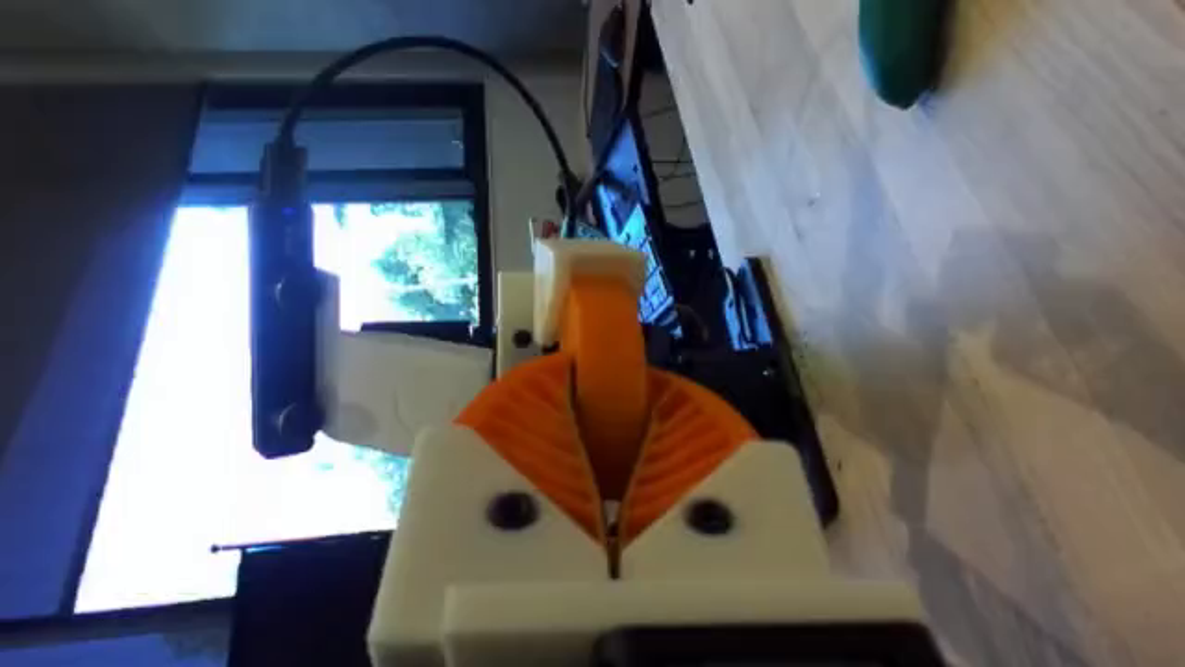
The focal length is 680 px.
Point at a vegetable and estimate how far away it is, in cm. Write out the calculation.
Position in the image: (906, 47)
Edges: (863, 54), (945, 54)
Span in the image = 945 − 863 = 82 px
Actual span ≈ 3.3 cm
Distance = focal length × actual span / span in the image = 680 × 3.3 / 82 = 27.4 cm
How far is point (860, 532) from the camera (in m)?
0.378
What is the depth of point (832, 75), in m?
0.381
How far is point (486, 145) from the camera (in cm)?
311.6
